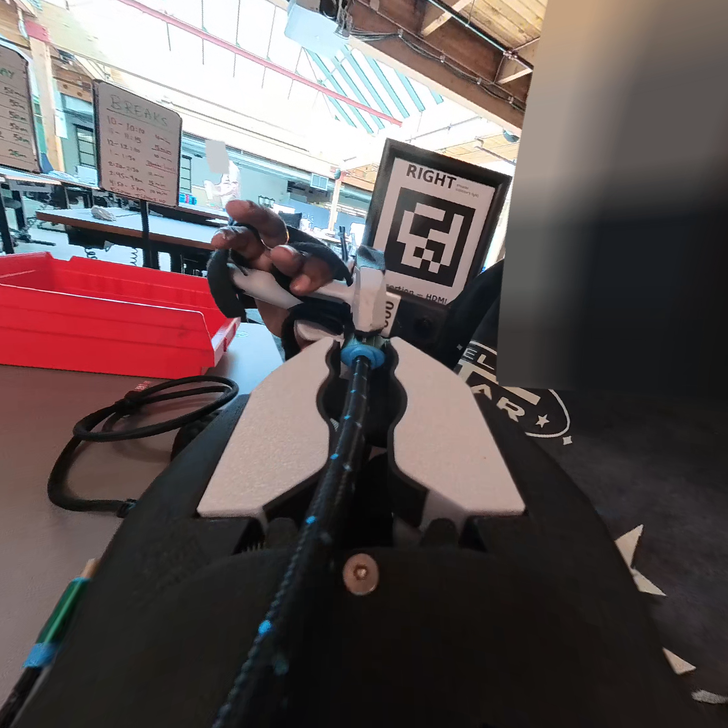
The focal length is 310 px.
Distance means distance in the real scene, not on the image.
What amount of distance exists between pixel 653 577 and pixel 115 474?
37.9 cm

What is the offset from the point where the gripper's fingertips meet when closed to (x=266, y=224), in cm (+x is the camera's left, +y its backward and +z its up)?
(6.8, -7.2, 8.9)

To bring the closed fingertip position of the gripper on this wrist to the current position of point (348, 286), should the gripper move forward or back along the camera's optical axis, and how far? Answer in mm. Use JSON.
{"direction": "forward", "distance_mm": 69}

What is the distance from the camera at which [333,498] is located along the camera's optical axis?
0.064 m

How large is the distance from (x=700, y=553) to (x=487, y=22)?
510.0cm

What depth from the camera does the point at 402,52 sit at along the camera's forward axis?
137.39 inches

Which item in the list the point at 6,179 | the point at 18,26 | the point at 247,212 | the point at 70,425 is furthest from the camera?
the point at 18,26

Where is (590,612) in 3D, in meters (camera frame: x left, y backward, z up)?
(-0.036, -0.048, -0.039)

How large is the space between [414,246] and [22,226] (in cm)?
514.9

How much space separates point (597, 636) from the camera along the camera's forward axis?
43 millimetres

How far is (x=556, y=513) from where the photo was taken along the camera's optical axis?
0.062 m

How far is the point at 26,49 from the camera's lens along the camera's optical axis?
4.300 meters

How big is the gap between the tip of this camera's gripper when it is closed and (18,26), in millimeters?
7695

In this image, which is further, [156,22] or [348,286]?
[156,22]

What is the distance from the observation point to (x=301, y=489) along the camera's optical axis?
2.64 inches

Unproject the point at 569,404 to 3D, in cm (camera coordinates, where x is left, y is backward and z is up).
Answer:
(-16.3, -24.1, -3.2)

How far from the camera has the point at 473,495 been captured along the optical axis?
6.5 centimetres

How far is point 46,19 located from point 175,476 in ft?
24.063

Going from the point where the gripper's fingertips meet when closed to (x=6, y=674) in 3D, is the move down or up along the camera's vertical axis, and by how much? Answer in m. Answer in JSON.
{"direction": "down", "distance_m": 0.157}

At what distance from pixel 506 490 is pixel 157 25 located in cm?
687.6

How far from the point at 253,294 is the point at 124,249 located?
1922 mm

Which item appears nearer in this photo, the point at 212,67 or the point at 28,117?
the point at 28,117

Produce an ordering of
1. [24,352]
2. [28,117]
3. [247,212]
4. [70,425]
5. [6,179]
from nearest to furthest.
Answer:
[247,212] < [70,425] < [24,352] < [28,117] < [6,179]

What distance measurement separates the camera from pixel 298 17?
2714 millimetres

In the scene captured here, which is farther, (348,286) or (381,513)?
(381,513)

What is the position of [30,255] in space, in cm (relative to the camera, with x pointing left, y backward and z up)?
(48.3, -44.2, 15.7)

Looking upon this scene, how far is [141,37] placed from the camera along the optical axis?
4305 mm
